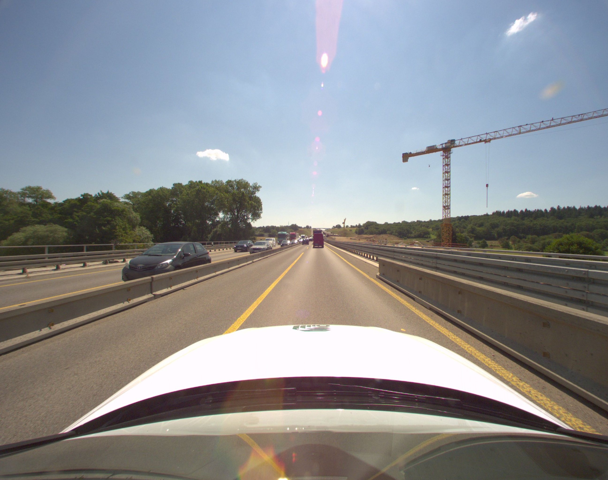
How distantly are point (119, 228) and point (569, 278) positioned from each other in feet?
240

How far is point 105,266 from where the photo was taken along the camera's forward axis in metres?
13.7

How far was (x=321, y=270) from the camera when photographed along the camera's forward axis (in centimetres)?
1144

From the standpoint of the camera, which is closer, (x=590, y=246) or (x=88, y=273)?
(x=88, y=273)

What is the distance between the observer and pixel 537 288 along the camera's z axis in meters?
3.95

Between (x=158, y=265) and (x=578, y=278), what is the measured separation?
10475 mm

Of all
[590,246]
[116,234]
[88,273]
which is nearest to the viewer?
[88,273]

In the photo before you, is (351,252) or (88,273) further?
(351,252)

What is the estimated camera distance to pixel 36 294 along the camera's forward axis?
6.72m

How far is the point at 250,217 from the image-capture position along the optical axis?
77.1 m

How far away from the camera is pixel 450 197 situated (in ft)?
252

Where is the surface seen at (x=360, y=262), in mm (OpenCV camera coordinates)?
(3470, 1556, 15154)

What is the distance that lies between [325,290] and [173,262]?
5698 mm

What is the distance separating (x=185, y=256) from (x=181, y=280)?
176 cm

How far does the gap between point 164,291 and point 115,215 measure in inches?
2791

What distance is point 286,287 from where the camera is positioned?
7342 millimetres

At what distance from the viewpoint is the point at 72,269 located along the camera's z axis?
1198cm

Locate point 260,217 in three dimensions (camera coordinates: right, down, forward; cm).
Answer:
(-1620, -708, 7758)

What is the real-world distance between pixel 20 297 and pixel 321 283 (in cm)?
879

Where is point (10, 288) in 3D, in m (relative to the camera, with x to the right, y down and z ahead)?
(-10.04, 1.66, 7.67)

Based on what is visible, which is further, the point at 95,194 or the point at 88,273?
the point at 95,194

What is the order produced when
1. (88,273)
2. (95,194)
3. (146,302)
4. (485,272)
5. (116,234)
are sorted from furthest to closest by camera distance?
1. (95,194)
2. (116,234)
3. (88,273)
4. (146,302)
5. (485,272)

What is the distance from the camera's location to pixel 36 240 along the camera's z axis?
4848 centimetres
